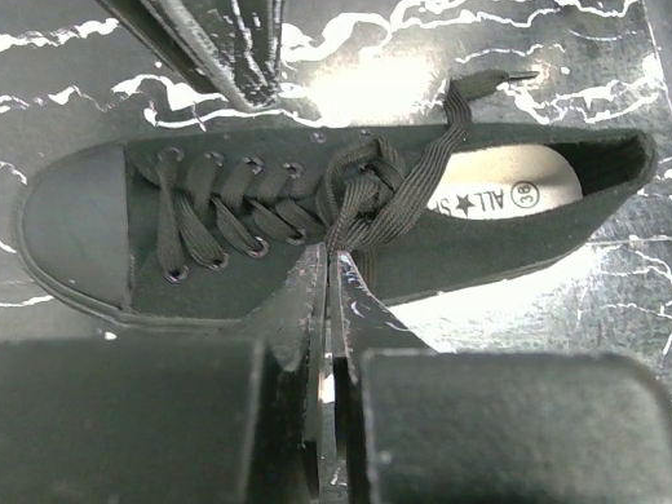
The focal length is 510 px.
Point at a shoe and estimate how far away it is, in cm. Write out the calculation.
Pixel: (184, 229)
Edges: (26, 267), (653, 146)
Span in pixels = √((653 − 26)² + (267 − 146)²) = 639 px
True span ≈ 24.0 cm
Depth = focal length × true span / span in pixels = 510 × 24.0 / 639 = 19.2 cm
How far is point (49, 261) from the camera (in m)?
0.196
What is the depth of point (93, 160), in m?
0.204
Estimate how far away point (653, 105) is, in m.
0.264
